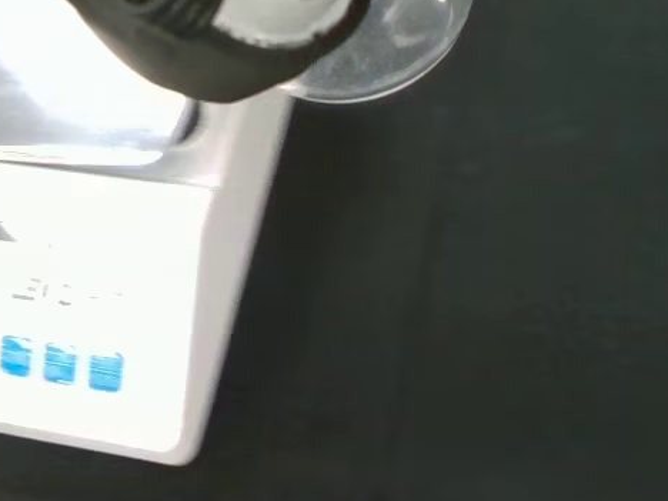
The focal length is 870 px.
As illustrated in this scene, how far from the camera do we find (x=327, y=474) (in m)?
0.292

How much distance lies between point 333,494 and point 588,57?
21.0 centimetres

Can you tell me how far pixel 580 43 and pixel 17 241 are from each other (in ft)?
0.786

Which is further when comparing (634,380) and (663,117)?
(663,117)

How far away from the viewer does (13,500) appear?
0.298m

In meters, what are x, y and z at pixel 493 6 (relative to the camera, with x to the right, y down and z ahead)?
(0.070, -0.107, 0.387)

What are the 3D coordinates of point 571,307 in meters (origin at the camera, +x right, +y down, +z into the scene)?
(0.085, 0.021, 0.314)

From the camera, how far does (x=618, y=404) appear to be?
0.296m

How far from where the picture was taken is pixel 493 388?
0.302 meters

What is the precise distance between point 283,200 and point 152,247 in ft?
0.253

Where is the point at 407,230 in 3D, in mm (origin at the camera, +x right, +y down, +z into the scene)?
(28, -8, 336)

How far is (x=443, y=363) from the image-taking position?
0.308 metres

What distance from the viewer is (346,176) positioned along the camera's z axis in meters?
0.351

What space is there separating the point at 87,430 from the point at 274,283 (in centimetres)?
8.7

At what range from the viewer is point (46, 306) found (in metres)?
0.290

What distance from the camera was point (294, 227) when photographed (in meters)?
0.341

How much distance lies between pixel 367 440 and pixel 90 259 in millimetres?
111

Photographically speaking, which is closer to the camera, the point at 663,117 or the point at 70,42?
the point at 70,42

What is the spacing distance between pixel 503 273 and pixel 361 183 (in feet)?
0.221

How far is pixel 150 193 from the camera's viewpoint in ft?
0.943

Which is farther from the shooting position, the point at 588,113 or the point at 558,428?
the point at 588,113
